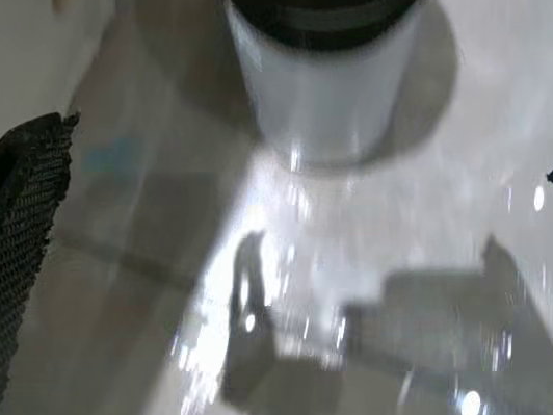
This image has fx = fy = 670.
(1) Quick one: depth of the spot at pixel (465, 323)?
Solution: Approximately 303 mm
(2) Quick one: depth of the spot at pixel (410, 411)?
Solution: Approximately 297 mm
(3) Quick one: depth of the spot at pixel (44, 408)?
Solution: Approximately 299 mm
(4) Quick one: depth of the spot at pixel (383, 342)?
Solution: Approximately 303 mm
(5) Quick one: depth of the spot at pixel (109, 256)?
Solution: Approximately 315 mm
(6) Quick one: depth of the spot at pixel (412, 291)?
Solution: Approximately 306 mm
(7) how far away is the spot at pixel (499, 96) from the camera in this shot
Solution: Approximately 319 mm
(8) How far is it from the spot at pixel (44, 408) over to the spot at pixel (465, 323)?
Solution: Approximately 192 mm
